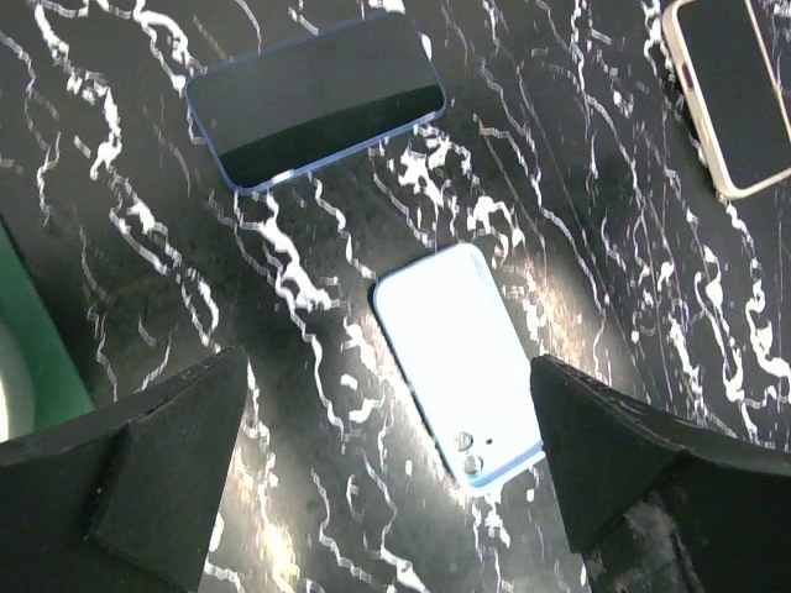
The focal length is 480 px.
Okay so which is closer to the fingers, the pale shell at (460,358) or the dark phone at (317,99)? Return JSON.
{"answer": "pale shell"}
